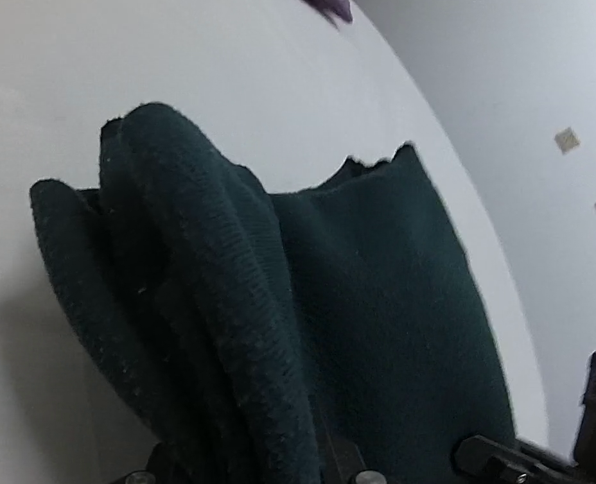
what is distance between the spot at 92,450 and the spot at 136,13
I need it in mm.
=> 374 mm.
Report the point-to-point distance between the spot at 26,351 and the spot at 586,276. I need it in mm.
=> 1626 mm.
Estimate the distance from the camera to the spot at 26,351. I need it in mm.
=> 132 mm.
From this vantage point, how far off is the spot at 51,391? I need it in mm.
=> 131 mm.
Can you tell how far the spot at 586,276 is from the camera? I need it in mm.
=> 1202 mm.
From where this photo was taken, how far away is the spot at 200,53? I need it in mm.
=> 354 mm.
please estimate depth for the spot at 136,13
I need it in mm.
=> 317 mm.
